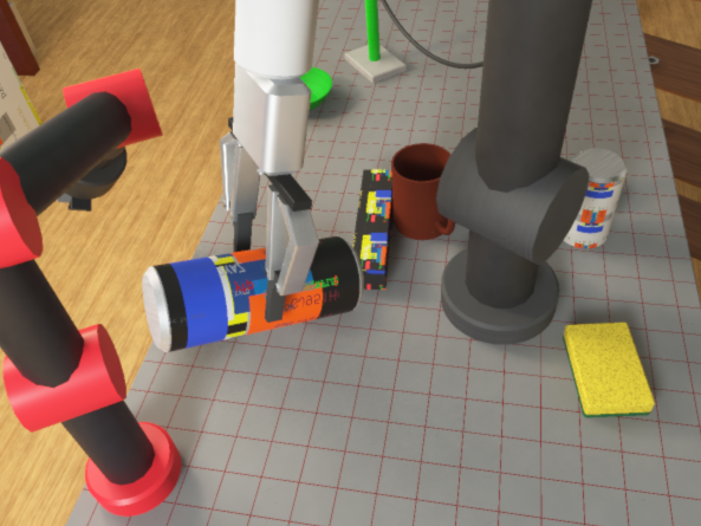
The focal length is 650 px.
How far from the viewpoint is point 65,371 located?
0.522m

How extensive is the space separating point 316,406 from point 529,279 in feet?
0.919

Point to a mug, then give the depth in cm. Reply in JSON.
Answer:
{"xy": [419, 195], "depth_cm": 84.2}

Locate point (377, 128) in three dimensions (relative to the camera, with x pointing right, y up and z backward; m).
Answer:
(0.045, 0.223, -1.083)

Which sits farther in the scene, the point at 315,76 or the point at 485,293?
the point at 315,76

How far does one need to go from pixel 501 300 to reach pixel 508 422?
0.139 m

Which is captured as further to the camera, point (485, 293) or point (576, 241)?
point (576, 241)

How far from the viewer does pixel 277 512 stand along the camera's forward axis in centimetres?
66.1

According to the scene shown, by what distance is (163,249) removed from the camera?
89.33 inches

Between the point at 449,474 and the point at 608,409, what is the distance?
182mm

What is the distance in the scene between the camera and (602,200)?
797mm

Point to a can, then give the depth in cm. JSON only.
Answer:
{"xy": [240, 294], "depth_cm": 39.4}

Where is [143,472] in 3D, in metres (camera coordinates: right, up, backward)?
(-0.207, -0.210, -0.659)

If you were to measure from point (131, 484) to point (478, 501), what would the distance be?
34.6cm

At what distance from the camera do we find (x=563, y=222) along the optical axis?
0.675 m

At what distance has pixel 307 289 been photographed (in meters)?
0.413

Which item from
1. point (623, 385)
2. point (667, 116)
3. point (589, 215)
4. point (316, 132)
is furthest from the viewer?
point (667, 116)

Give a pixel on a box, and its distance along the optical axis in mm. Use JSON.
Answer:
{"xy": [374, 227], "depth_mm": 870}

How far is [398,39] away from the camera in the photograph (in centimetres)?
127.1

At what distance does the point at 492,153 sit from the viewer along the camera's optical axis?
0.617 m
